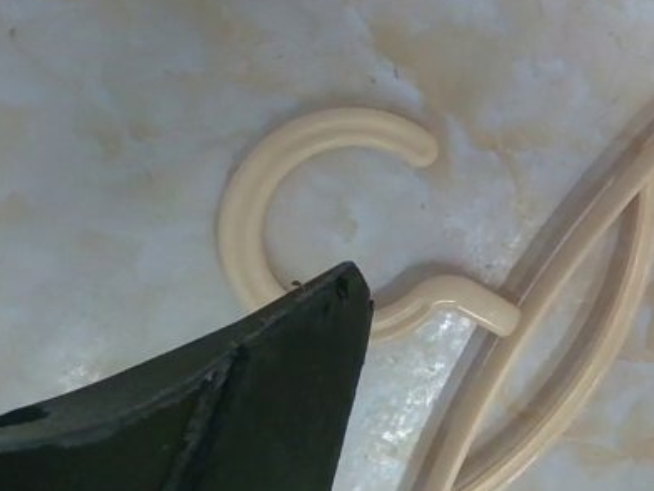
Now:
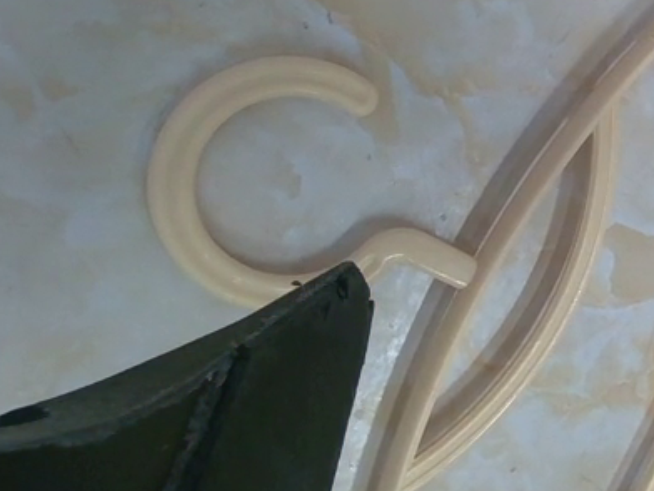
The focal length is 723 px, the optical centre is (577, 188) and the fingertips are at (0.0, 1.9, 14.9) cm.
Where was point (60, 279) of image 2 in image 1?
[130, 307]
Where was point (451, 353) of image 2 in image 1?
[489, 400]
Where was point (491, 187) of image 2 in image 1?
[538, 240]
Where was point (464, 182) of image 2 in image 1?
[512, 234]
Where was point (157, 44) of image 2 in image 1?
[237, 93]
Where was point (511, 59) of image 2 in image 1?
[564, 118]
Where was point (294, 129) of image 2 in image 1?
[356, 177]
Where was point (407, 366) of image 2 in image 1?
[445, 409]
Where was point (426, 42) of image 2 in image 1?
[484, 99]
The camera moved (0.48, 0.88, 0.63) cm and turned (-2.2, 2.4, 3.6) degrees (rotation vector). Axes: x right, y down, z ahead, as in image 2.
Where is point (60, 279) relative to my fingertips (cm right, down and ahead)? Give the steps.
In image 1: (130, 307)
Lens distortion: small
Without the rotation = (130, 307) rotated by (2.2, -2.4, -3.6) degrees = (98, 311)
Parallax in x = 98 − 60 = 38 px
Pixels from centre = 98 − 577 = -479 px
Depth = (focal length × move right − pixels from centre × move ahead) / parallax = (723 × 0.48 − (-479) × 0.63) / 38 = (347.04 − (-301.77)) / 38 = 648.81 / 38 = 17.1 cm
Right of the camera ≈ -12.4 cm
Down from the camera ≈ 2.2 cm
From the fingertips = (right, down, depth) − fingertips = (-12.4, 2.2, 17.1) − (0.0, 1.9, 14.9) = (-12.4, 0.3, 2.2) cm
Between the fingers? no
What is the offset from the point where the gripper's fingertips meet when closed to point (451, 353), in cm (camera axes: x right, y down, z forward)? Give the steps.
In image 1: (489, 400)
Lens distortion: small
Without the rotation = (489, 400) rotated by (2.2, -2.4, -3.6) degrees = (472, 377)
Parallax in y = 377 − 353 = 24 px
Pixels from centre = 377 − 188 = 189 px
Depth = (focal length × move down − pixels from centre × move ahead) / parallax = (723 × 0.88 − 189 × 0.63) / 24 = (636.24 − 119.07) / 24 = 517.17 / 24 = 21.5 cm
Right of the camera = (x − centre x) × depth / focal length = (451 − 577) × 21.5 / 723 = -3.7 cm
Down from the camera = (y − centre y) × depth / focal length = (353 − 188) × 21.5 / 723 = 4.9 cm
From the fingertips = (right, down, depth) − fingertips = (-3.7, 4.9, 21.5) − (0.0, 1.9, 14.9) = (-3.7, 3.0, 6.6) cm
Between the fingers? no
